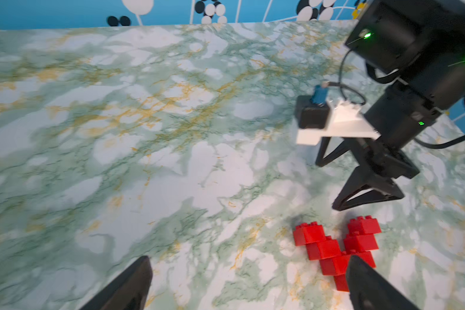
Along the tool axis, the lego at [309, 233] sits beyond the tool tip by 0.13 metres.
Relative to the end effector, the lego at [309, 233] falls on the right.
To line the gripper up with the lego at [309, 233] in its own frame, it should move 0.09 metres right and 0.12 metres down.
